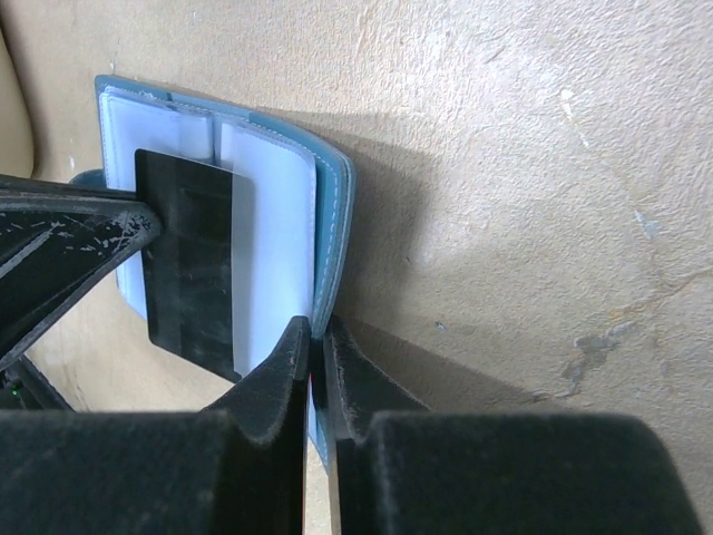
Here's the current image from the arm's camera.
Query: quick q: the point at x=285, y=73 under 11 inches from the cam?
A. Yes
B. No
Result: A.
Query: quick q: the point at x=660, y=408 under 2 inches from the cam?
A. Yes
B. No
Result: B.
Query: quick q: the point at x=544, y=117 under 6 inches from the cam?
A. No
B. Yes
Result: B.
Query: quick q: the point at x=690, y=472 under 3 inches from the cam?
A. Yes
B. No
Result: B.
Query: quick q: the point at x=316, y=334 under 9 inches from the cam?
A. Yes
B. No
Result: A.
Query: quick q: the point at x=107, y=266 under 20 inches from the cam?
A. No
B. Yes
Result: B.
